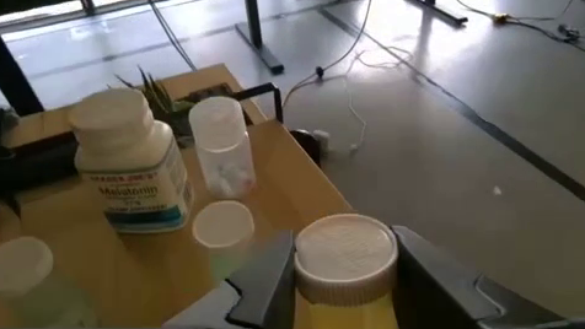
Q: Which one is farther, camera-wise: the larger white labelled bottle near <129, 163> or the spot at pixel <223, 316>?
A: larger white labelled bottle near <129, 163>
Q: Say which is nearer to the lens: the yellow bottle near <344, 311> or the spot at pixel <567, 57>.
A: yellow bottle near <344, 311>
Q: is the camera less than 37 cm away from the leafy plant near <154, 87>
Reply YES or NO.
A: NO
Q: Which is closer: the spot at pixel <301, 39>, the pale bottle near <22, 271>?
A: pale bottle near <22, 271>
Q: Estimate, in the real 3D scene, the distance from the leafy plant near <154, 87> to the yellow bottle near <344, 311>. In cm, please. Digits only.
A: 45.1
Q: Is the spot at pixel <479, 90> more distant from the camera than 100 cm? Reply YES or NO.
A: YES
